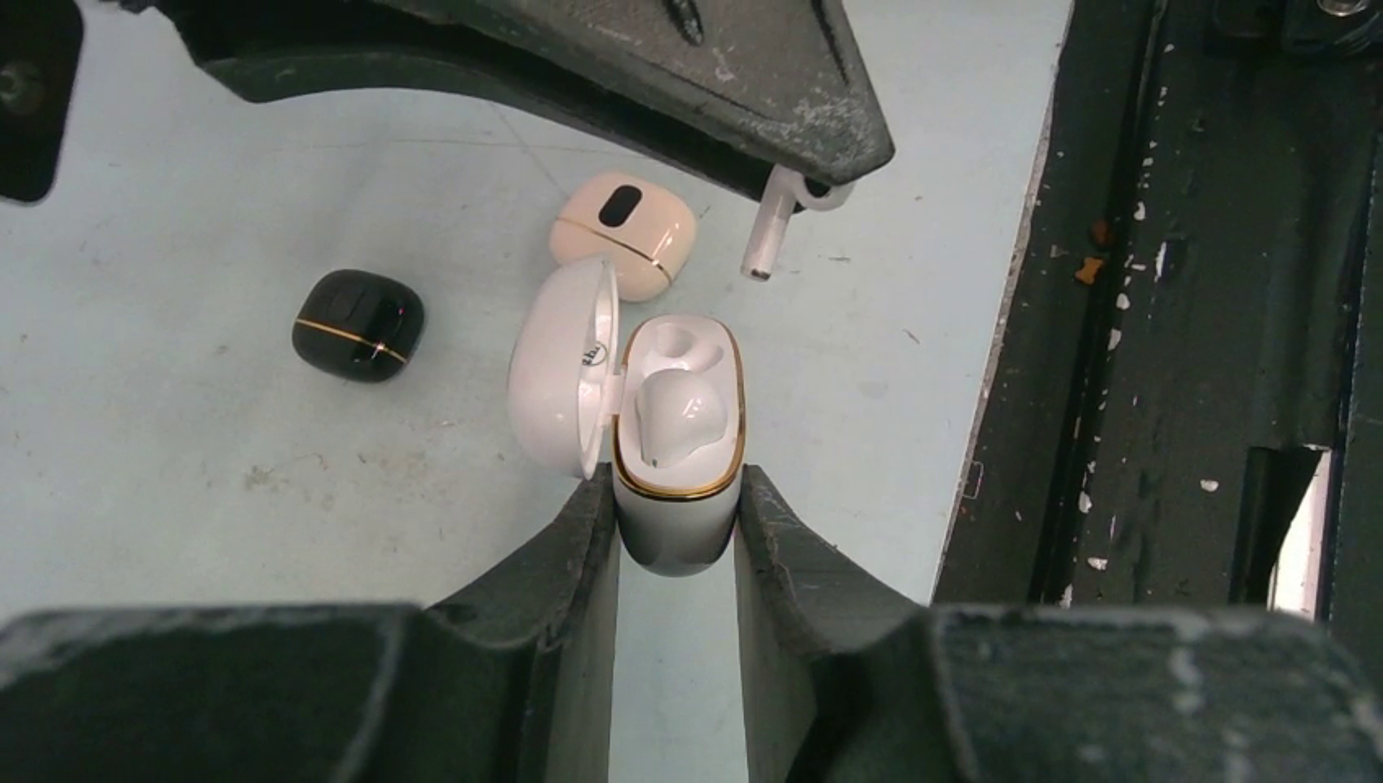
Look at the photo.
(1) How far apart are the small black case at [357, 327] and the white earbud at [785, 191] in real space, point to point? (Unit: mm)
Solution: 205 mm.
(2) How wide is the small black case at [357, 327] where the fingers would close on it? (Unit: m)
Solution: 0.050 m.
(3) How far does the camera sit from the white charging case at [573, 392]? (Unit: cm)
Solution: 10.5 cm.
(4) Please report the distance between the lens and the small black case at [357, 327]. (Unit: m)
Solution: 0.274 m.
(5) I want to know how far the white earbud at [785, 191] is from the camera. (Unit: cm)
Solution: 13.4 cm.
